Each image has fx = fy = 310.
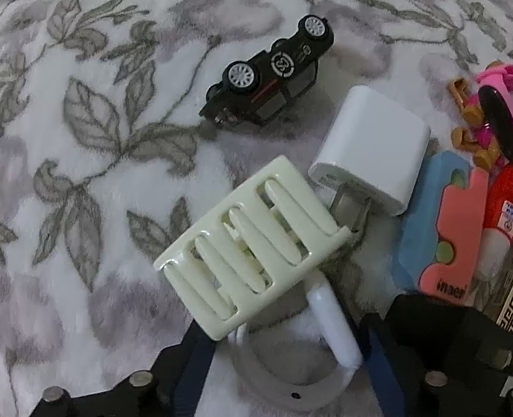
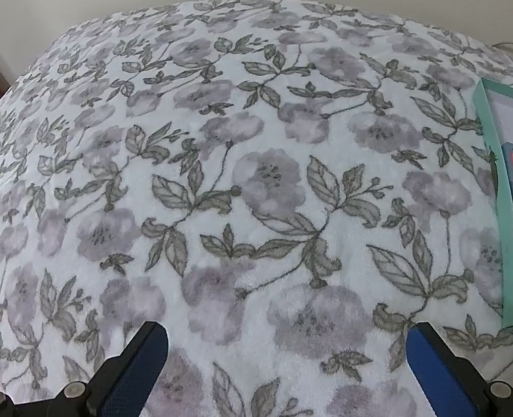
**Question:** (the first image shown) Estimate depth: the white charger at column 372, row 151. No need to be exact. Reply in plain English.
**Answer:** Roughly 4 in from the viewpoint.

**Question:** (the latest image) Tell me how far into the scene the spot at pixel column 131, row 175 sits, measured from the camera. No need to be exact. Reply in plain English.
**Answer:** 12 in.

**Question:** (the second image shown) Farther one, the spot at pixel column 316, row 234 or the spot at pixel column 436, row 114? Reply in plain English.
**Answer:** The spot at pixel column 436, row 114 sits farther back.

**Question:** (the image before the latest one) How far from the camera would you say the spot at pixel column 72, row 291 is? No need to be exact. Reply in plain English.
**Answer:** It's 5 in away.

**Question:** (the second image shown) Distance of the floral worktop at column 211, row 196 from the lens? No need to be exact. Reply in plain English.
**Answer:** The floral worktop at column 211, row 196 sits about 11 in away.

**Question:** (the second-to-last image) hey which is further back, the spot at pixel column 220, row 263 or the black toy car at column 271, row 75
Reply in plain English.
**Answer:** The black toy car at column 271, row 75 is the farther one.

